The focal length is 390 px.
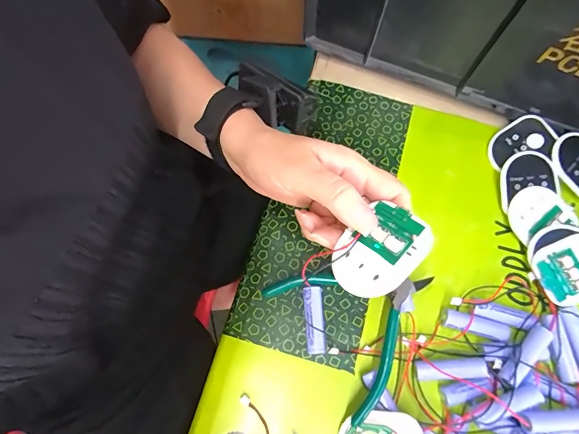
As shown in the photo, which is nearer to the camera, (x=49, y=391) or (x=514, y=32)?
(x=514, y=32)

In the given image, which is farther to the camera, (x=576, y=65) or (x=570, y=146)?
(x=570, y=146)

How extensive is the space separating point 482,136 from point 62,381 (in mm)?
420

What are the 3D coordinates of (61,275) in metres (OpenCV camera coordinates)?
(-0.124, 0.032, 0.213)

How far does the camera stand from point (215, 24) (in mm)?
666

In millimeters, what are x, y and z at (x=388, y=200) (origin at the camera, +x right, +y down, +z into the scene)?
(61, -10, 238)

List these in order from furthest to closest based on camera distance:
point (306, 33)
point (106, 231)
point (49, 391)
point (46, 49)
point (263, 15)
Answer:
1. point (263, 15)
2. point (306, 33)
3. point (49, 391)
4. point (106, 231)
5. point (46, 49)

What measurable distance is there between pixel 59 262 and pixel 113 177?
0.055 meters

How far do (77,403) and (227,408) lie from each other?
0.191m

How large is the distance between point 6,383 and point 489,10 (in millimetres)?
382

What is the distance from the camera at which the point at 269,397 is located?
28.5cm

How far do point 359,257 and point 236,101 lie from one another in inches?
5.67

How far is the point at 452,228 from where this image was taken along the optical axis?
333mm

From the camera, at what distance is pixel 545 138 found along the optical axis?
348mm

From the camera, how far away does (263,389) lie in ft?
0.939

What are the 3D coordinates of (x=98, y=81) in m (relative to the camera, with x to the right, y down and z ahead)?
(-0.104, -0.073, 0.212)

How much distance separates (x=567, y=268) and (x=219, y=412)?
0.936 ft

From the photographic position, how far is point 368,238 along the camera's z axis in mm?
229

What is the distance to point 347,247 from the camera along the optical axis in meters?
0.237

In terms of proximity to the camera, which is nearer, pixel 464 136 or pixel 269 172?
pixel 269 172

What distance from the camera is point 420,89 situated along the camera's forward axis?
0.372m

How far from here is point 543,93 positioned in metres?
0.369

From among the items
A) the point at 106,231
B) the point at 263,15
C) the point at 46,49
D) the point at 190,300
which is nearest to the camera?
the point at 46,49
